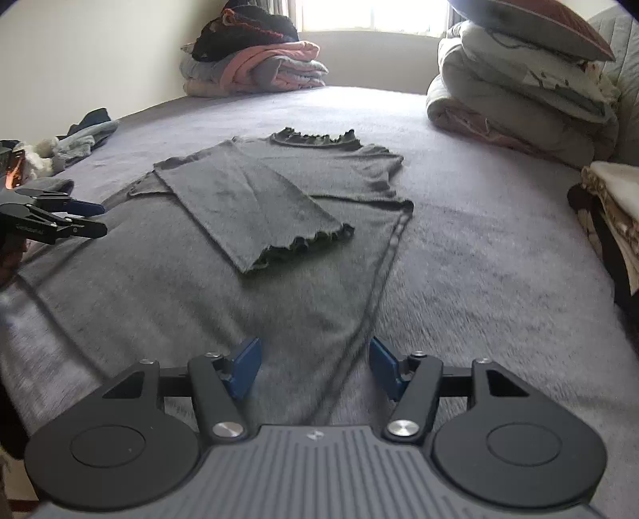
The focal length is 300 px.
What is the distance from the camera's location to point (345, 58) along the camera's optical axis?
215.4cm

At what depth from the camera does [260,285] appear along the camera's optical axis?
19.9cm

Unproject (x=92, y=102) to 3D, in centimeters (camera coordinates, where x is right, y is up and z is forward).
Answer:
(-143.2, 107.2, 126.5)

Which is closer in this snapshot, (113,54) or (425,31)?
(113,54)

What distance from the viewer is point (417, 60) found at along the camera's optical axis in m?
1.929

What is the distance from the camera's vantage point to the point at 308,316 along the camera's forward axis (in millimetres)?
176

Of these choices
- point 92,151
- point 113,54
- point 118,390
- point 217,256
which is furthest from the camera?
point 113,54

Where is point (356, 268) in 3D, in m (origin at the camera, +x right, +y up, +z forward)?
(0.029, 0.001, 0.208)

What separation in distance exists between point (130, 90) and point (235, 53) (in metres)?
1.036

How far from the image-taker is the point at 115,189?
36.7 cm

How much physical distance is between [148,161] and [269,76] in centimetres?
99.1

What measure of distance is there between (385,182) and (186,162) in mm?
312

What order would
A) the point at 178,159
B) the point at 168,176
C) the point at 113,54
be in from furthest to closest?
the point at 113,54 > the point at 178,159 > the point at 168,176

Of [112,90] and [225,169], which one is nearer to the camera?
[225,169]

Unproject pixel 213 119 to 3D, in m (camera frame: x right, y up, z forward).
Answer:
(-0.294, 0.430, 0.741)

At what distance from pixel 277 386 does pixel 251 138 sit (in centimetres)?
49.4

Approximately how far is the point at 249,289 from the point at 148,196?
239 millimetres

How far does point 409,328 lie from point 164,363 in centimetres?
14.3

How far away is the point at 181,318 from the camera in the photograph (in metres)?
0.173

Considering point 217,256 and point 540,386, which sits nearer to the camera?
point 540,386

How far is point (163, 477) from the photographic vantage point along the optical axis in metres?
0.037

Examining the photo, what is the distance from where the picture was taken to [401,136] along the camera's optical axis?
522mm

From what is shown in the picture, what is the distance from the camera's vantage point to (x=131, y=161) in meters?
0.481
